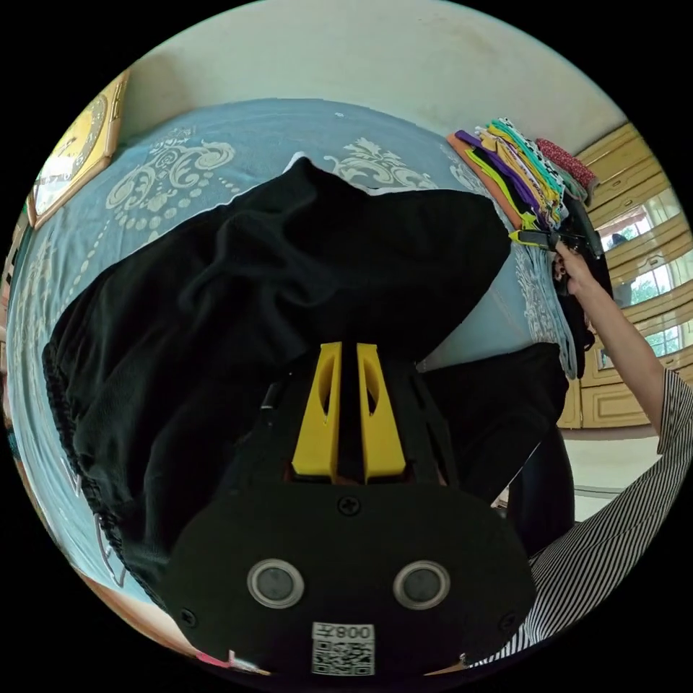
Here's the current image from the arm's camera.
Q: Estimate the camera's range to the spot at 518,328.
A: It's about 32.5 centimeters away.
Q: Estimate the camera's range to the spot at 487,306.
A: It's about 29.3 centimeters away.
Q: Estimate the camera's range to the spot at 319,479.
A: It's about 6.0 centimeters away.
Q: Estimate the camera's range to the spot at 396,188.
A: It's about 27.6 centimeters away.
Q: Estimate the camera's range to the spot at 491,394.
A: It's about 24.0 centimeters away.
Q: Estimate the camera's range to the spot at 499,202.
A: It's about 42.7 centimeters away.
